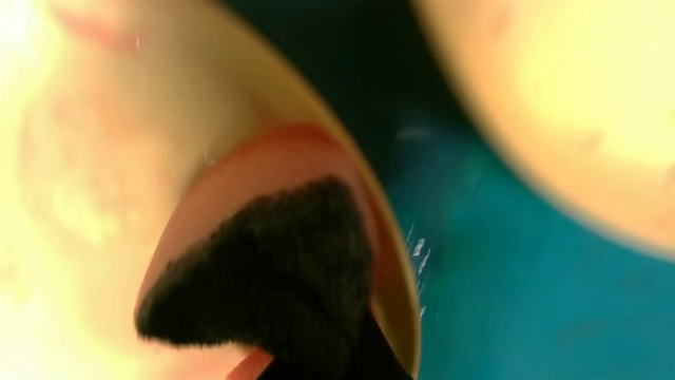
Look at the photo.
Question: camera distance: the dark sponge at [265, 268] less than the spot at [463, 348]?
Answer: yes

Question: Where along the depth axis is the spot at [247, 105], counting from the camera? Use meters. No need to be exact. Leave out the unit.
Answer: 0.09

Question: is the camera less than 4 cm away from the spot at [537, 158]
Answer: no

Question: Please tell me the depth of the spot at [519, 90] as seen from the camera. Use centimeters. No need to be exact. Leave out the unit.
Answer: 8

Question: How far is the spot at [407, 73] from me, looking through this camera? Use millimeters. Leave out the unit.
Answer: 80

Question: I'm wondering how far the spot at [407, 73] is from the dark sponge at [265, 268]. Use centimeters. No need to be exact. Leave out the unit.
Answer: 5

